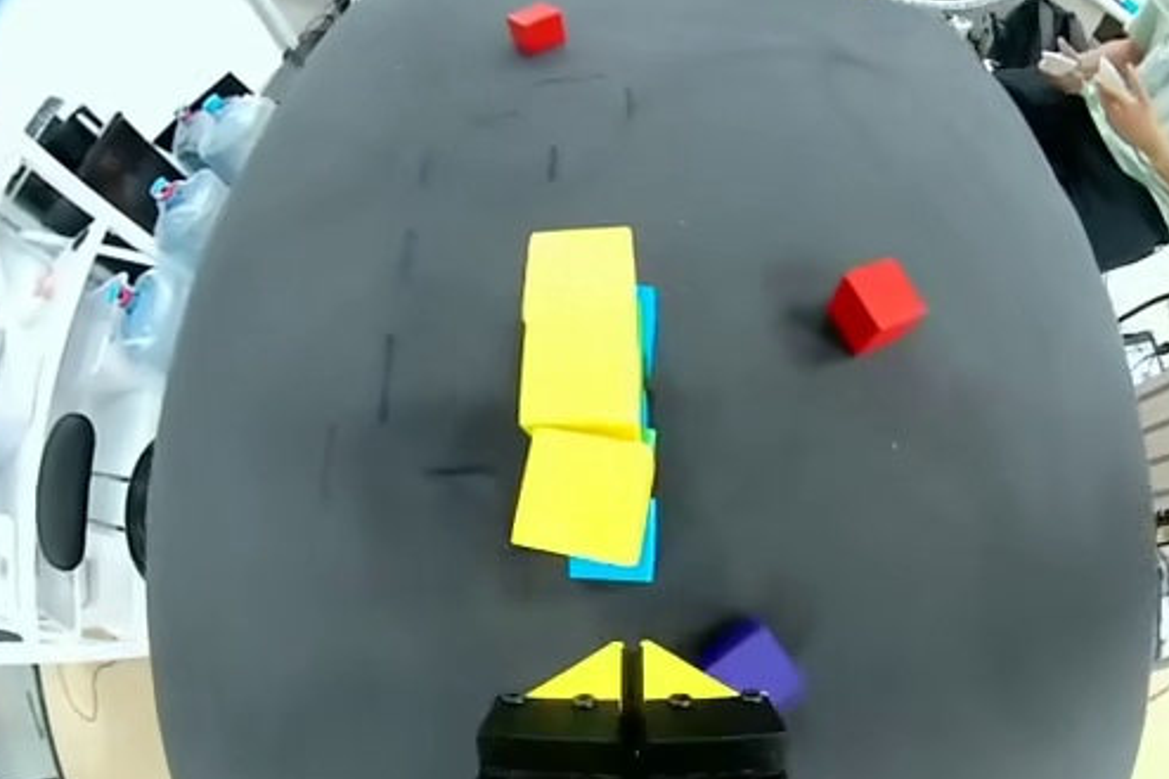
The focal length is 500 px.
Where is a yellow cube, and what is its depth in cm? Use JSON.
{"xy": [585, 496], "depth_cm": 12.0}
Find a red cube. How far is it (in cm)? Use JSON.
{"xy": [874, 306], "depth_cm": 18.9}
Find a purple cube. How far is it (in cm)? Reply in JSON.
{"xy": [746, 659], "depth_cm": 16.5}
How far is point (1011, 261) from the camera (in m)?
0.22
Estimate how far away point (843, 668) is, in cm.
18.8
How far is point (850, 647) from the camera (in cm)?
19.0
